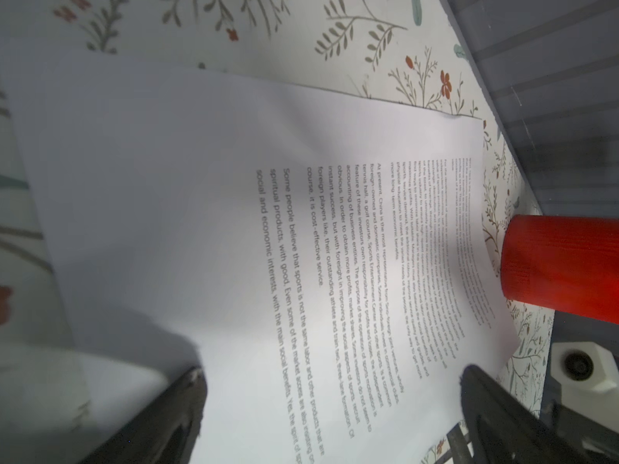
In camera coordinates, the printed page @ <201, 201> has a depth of 10 cm.
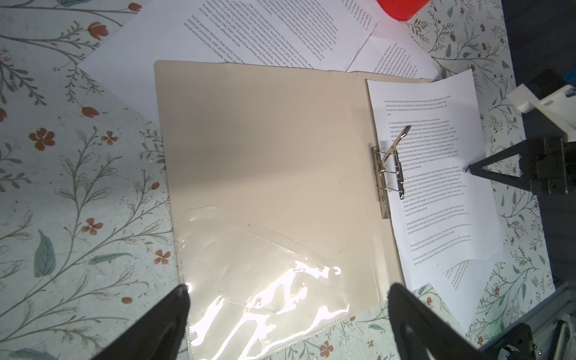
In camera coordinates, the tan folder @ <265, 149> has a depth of 24 cm.
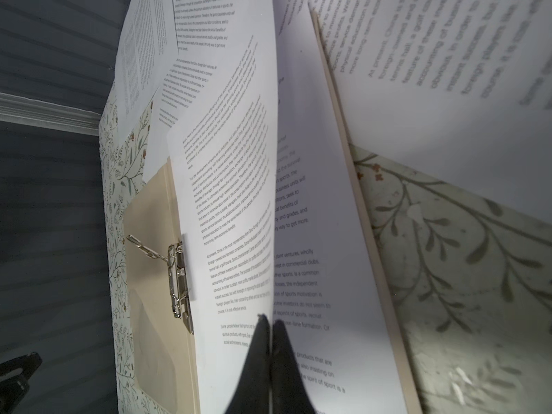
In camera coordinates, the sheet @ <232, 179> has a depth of 21 cm.
